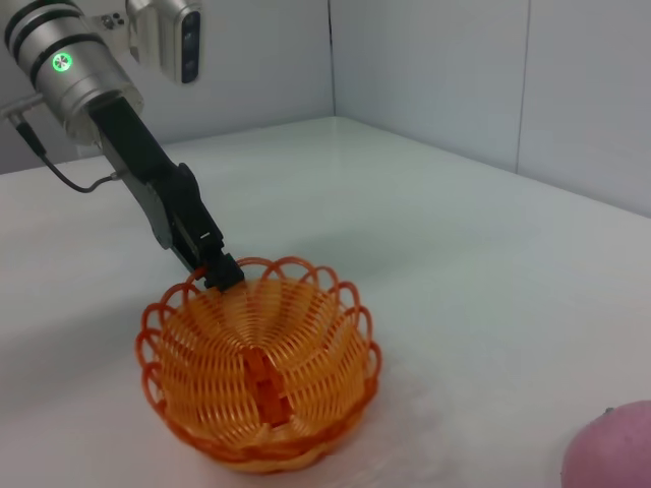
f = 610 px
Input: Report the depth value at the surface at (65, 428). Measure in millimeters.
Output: approximately 352 millimeters
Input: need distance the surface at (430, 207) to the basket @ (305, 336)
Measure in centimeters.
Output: approximately 28.7 centimeters
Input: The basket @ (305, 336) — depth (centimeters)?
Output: approximately 38.7 centimeters
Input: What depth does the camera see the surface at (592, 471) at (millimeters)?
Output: approximately 260 millimeters
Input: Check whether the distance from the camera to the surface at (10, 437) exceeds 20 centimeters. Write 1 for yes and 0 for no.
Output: 1
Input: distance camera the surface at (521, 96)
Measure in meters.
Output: approximately 0.679 meters
